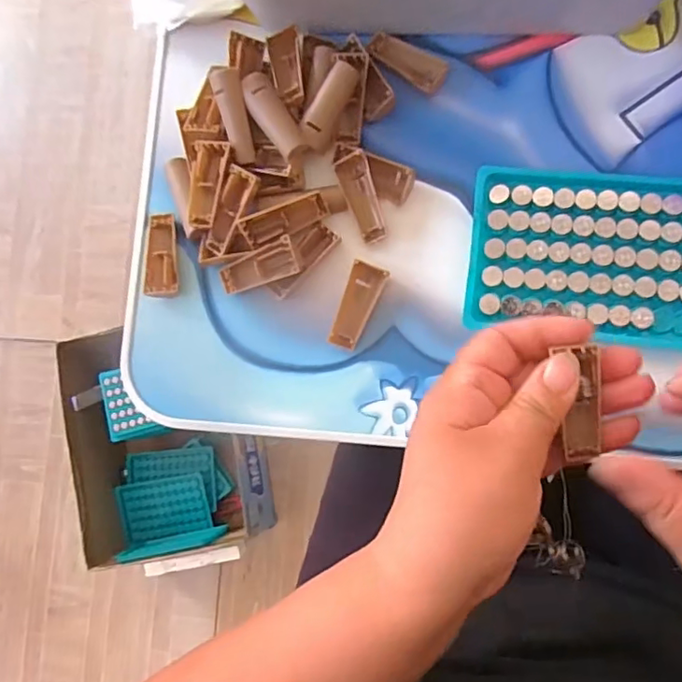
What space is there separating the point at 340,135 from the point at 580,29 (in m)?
0.15

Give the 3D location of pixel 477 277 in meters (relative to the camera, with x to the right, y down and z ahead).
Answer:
(0.077, -0.035, 0.317)

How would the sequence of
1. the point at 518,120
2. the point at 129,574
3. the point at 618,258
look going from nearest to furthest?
the point at 618,258 < the point at 518,120 < the point at 129,574

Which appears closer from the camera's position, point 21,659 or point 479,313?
point 479,313

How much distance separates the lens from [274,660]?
8.67 inches

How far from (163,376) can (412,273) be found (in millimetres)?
161

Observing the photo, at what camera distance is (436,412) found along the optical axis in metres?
0.23

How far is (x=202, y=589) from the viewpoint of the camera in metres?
0.85

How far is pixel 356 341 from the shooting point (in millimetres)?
326

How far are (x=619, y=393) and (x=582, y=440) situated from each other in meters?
0.03

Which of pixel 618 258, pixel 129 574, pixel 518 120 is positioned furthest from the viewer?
pixel 129 574

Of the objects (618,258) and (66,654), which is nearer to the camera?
(618,258)

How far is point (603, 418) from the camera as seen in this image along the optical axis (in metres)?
0.24

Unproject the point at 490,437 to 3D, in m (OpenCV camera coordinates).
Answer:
(0.059, 0.038, 0.219)

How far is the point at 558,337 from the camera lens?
246 mm

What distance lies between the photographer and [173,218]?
356 mm

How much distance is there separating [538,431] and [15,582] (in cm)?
97.3

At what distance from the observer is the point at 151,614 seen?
33.80 inches

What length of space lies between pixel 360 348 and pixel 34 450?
0.81 meters

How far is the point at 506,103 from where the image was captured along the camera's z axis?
337 millimetres

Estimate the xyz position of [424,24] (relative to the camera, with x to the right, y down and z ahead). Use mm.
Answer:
(50, -186, 346)

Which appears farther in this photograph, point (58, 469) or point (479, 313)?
point (58, 469)

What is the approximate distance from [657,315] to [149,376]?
29.2 cm
